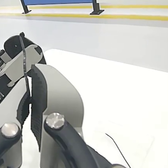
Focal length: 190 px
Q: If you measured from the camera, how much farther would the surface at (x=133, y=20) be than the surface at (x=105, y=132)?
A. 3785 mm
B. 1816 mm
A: B
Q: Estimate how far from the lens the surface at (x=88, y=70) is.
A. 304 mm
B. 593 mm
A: B
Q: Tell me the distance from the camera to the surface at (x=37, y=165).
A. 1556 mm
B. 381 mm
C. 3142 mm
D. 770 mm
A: B
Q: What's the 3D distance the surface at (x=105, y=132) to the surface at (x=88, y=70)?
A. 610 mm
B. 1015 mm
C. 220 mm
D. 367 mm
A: C
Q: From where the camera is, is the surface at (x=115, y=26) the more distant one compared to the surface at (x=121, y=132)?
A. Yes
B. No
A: A
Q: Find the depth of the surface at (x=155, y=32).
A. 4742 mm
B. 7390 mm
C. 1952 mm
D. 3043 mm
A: C
